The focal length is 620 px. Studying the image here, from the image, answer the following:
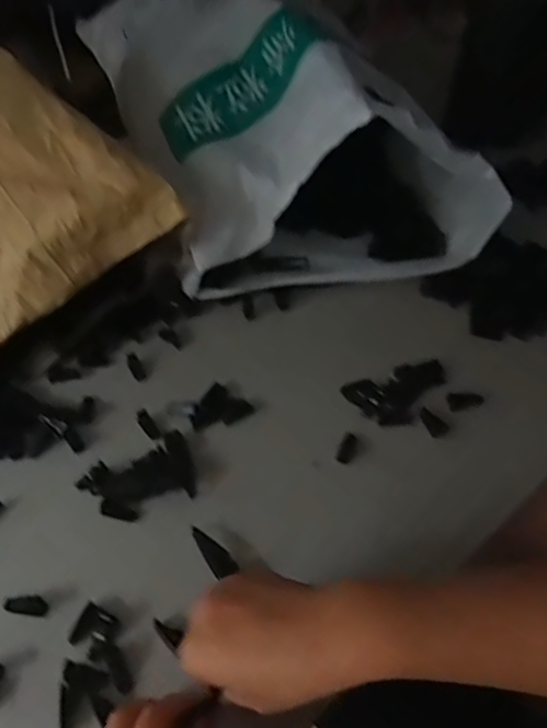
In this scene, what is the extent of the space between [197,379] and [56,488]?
17.1 cm

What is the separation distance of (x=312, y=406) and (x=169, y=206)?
0.23 meters

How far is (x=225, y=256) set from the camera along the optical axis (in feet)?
2.01

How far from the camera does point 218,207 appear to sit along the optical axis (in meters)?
0.65

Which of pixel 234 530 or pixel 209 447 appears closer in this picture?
pixel 234 530

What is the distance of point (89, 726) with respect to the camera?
390mm

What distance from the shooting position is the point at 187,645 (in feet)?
1.14

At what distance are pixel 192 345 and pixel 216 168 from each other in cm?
19.5

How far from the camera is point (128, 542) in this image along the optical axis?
48.4cm

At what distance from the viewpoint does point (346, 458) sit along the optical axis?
21.52 inches

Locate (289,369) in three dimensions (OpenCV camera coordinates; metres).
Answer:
(0.013, 0.005, 0.615)

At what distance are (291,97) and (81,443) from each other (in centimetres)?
40.2

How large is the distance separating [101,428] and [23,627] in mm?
183

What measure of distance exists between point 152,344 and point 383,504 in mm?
283

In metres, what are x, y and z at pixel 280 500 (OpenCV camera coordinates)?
(0.003, 0.113, 0.517)

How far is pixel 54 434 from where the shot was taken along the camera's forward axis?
1.819 ft

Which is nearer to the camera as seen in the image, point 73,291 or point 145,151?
point 73,291

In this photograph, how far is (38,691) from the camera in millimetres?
406

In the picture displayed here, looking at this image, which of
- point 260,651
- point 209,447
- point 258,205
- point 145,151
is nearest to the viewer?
point 260,651

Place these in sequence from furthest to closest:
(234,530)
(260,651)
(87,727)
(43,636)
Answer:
(234,530) > (43,636) > (87,727) > (260,651)

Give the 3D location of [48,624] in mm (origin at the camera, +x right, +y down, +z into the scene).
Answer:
(-162, 187, 437)

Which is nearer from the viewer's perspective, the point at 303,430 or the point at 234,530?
the point at 234,530

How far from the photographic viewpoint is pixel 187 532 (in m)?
0.49
